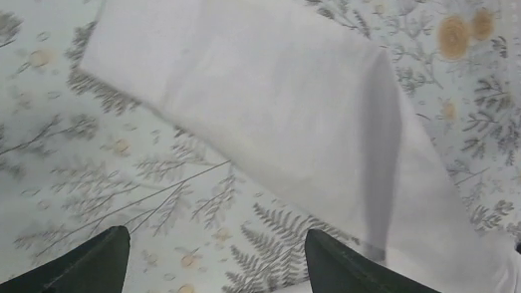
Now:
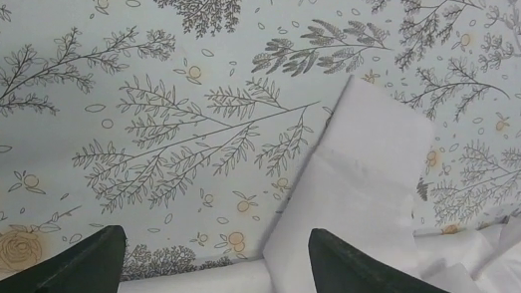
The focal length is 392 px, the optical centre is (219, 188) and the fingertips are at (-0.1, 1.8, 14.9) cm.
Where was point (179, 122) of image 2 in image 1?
[113, 192]
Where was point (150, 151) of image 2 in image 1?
[89, 224]
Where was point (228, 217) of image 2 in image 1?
[174, 273]
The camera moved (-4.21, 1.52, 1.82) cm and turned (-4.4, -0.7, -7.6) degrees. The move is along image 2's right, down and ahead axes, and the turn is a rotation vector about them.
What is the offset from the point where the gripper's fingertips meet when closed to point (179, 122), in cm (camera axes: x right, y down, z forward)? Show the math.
Same point in image 1: (113, 192)
Lens distortion: small
With the camera's turn undone = (113, 192) rotated by (4.4, 0.7, 7.6) degrees = (120, 148)
Disparity in x = 120 − 179 = -59 px
Pixels from centre = 120 − 219 = -99 px
Depth = (focal length × move right − pixels from centre × move ahead) / disparity = (392 × (-4.21) − (-99) × 1.82) / (-59) = (-1650.32 − (-180.18)) / (-59) = -1470.14 / (-59) = 24.9 cm
Right of the camera = (x − centre x) × depth / focal length = (179 − 219) × 24.9 / 392 = -2.5 cm
Down from the camera = (y − centre y) × depth / focal length = (122 − 188) × 24.9 / 392 = -4.2 cm
Offset = (right, down, depth) − fingertips = (-2.5, -4.2, 24.9) − (-0.1, 1.8, 14.9) = (-2.4, -6.0, 10.0) cm
Is that point where the fingertips would close? no
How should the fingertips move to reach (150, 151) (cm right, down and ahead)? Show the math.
Same point in image 1: (89, 224)
Lens distortion: small
With the camera's turn undone = (89, 224) rotated by (4.4, 0.7, 7.6) degrees = (93, 177)
Disparity in x = 93 − 150 = -57 px
Pixels from centre = 93 − 219 = -126 px
Depth = (focal length × move right − pixels from centre × move ahead) / disparity = (392 × (-4.21) − (-126) × 1.82) / (-57) = (-1650.32 − (-229.32)) / (-57) = -1421 / (-57) = 24.9 cm
Right of the camera = (x − centre x) × depth / focal length = (150 − 219) × 24.9 / 392 = -4.4 cm
Down from the camera = (y − centre y) × depth / focal length = (151 − 188) × 24.9 / 392 = -2.4 cm
Offset = (right, down, depth) − fingertips = (-4.4, -2.4, 24.9) − (-0.1, 1.8, 14.9) = (-4.3, -4.2, 10.0) cm
Is that point where the fingertips would close? no
